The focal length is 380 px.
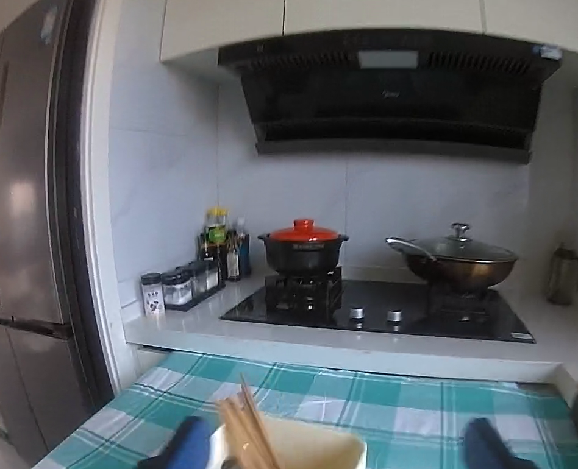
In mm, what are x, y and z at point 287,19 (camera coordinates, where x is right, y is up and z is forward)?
(-22, 578, 881)

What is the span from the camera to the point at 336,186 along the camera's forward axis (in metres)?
1.291

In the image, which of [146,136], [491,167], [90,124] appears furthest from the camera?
[491,167]

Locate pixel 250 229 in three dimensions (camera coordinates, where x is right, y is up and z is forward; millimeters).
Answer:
(-142, 19, 1398)

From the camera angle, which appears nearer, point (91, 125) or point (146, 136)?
point (91, 125)

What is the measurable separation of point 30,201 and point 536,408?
133.5cm

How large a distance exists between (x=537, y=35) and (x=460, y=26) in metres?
0.201

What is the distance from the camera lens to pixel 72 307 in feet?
2.846

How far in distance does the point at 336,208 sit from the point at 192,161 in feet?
1.707

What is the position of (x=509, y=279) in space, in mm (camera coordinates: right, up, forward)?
(750, -128, 1119)

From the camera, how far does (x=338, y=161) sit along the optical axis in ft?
4.197

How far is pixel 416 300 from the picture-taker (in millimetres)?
1001

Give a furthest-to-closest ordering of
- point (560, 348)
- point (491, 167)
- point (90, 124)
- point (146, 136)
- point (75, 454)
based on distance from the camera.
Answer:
point (491, 167)
point (146, 136)
point (90, 124)
point (560, 348)
point (75, 454)

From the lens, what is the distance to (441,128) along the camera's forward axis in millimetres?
1051

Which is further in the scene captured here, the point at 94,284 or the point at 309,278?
the point at 309,278

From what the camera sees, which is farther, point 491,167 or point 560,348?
point 491,167

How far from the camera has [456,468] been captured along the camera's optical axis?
0.411m

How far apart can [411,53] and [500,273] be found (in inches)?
23.98

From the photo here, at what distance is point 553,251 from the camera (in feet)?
3.433

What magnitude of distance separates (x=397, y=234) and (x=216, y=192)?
2.240ft

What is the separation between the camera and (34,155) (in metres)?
0.875

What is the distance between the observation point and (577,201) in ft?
3.143

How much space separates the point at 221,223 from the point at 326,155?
0.432 metres
